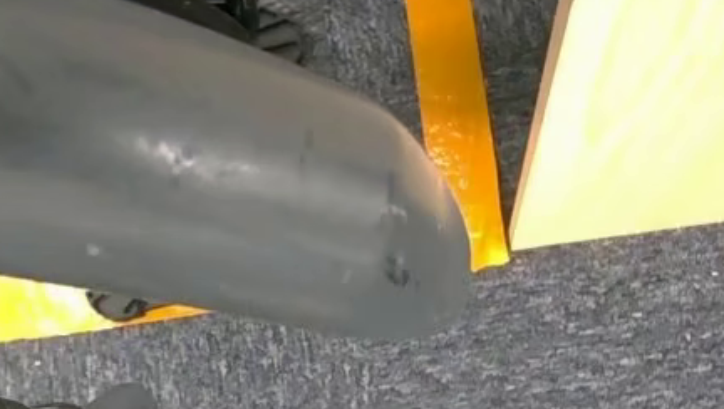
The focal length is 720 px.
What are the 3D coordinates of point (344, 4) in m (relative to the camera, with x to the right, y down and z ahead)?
(-0.022, -0.213, 0.796)

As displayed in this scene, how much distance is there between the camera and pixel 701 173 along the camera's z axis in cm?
54.1

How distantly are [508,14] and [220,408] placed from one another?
0.487 meters

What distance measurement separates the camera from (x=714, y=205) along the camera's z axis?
63.4 cm

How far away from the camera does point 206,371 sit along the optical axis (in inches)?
27.81

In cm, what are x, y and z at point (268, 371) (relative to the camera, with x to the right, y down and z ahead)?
(-9.2, 16.4, 69.9)

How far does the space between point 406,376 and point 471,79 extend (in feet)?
0.982

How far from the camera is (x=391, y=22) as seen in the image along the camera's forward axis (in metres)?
0.783

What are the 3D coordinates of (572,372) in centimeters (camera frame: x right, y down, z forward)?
(18.1, 15.0, 66.9)

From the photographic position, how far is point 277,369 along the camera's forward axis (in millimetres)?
698

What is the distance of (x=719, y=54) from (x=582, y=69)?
62 mm

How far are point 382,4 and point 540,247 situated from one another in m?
0.301

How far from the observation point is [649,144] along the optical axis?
468 mm

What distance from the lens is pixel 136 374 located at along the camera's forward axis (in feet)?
2.346

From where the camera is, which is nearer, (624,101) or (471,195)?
(624,101)

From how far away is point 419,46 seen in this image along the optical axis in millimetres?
772

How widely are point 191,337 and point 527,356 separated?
32.2 centimetres

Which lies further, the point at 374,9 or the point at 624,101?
the point at 374,9

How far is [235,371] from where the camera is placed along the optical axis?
703mm

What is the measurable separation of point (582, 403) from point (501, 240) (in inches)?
6.27

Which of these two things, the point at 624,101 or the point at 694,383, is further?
the point at 694,383
